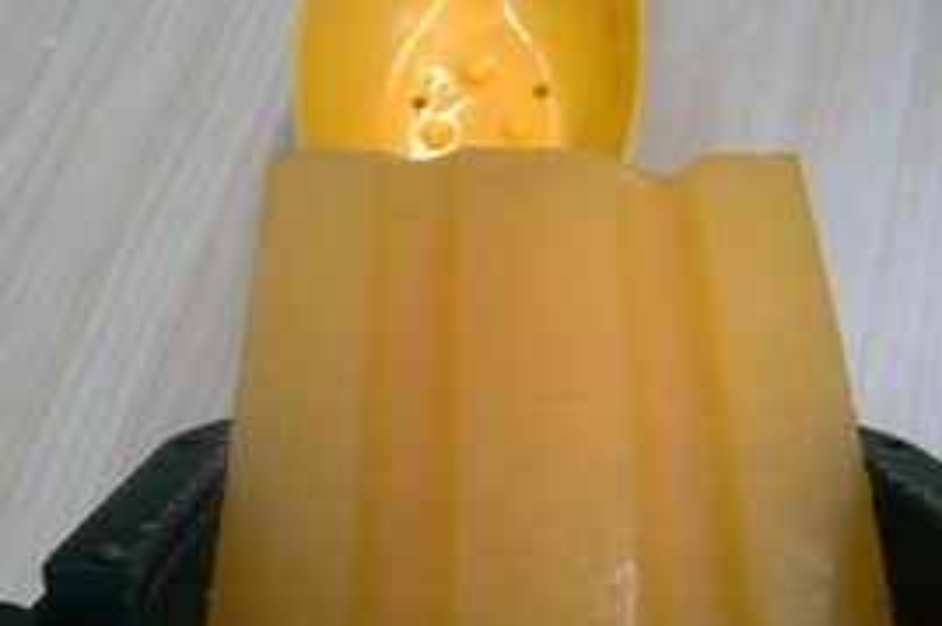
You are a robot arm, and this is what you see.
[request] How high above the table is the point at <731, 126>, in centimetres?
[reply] 0.0
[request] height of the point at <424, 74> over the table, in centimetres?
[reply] 2.0
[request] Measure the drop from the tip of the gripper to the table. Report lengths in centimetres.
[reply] 8.5
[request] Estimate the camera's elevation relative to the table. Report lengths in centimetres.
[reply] 19.8
